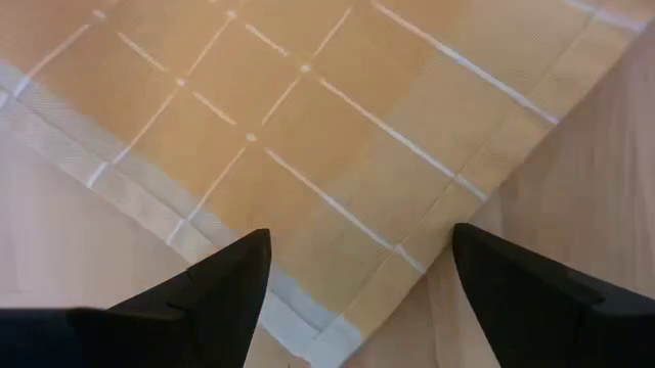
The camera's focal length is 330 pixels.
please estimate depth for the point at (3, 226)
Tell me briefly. Relative to the camera, the point at (3, 226) sits at a depth of 13.3 centimetres.
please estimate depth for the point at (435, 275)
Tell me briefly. Relative to the camera, the point at (435, 275) sits at a depth of 11.4 centimetres.
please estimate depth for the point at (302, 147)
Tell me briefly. Relative to the camera, the point at (302, 147) sits at a depth of 11.9 centimetres.
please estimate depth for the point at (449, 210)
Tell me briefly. Relative to the camera, the point at (449, 210) sits at a depth of 11.3 centimetres.
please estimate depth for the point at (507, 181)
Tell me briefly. Relative to the camera, the point at (507, 181) sits at a depth of 11.1 centimetres.
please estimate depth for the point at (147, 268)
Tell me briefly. Relative to the camera, the point at (147, 268) sits at a depth of 12.6 centimetres.
